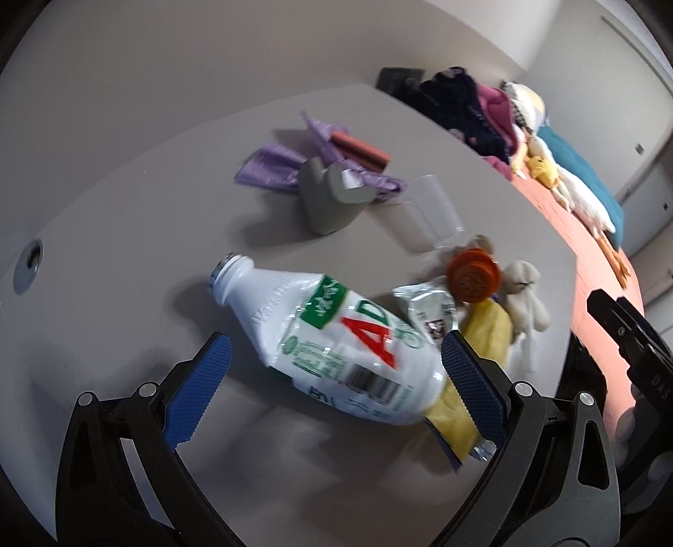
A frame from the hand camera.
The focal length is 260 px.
Operator: Measure the straight-line distance from the spot at pixel [332, 336] to the spot at pixel [328, 94]. [cm]
Robot: My estimate is 37.4 cm.
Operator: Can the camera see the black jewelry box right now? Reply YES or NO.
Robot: NO
